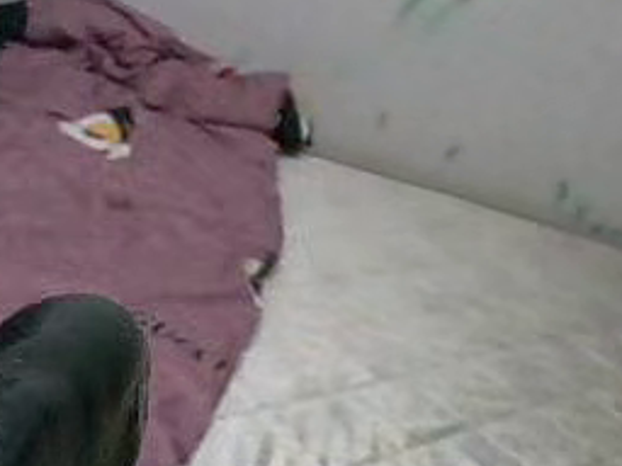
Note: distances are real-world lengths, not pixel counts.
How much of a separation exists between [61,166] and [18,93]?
187mm

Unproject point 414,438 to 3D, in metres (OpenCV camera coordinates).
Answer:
(0.092, 0.182, 0.857)

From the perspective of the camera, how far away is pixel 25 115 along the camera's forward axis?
117.9cm

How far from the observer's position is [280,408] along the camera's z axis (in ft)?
2.78

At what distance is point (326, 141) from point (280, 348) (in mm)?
635

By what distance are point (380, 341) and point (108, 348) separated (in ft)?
3.05

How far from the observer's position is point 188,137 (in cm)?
127.2

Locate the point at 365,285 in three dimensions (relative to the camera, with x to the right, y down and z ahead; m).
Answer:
(0.064, 0.061, 1.131)

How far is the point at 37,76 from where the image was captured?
1.29 m

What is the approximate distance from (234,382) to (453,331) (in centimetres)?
31.4

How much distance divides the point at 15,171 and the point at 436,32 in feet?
2.20

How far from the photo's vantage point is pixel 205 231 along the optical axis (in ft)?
3.49

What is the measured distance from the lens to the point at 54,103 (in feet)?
4.04

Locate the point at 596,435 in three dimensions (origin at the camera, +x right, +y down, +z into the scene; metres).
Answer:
(0.284, 0.202, 0.948)

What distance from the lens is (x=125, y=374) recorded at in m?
0.10

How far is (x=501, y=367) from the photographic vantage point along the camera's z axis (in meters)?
1.03

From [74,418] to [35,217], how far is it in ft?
3.12

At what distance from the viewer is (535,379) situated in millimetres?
1024
